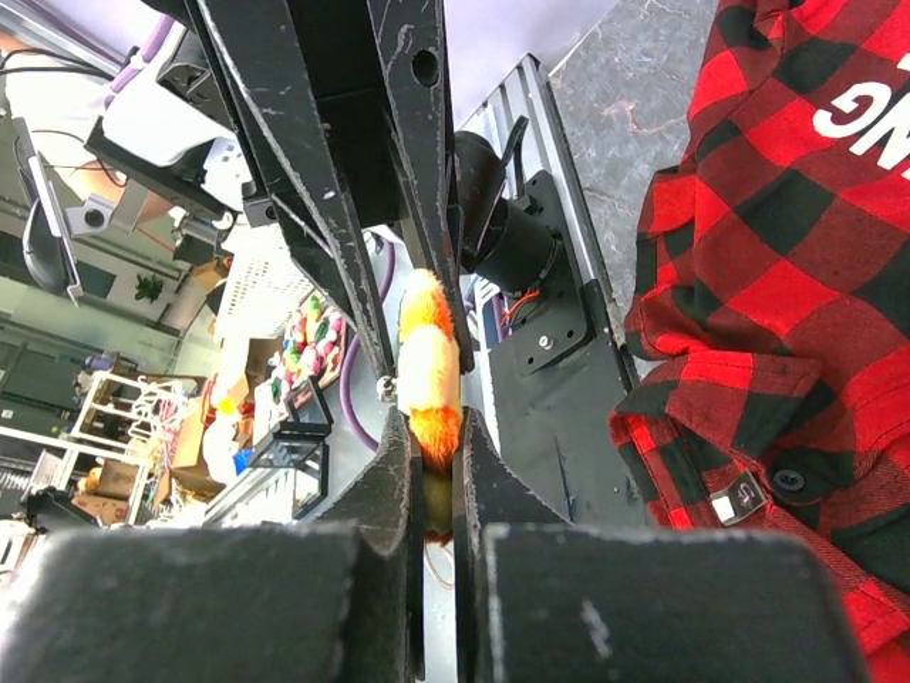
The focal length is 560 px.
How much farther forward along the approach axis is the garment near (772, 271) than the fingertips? 0.134 meters
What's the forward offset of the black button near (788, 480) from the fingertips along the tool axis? 0.030 meters
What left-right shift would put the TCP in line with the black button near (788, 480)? 0.150 meters right
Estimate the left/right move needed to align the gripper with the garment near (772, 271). 0.171 meters right
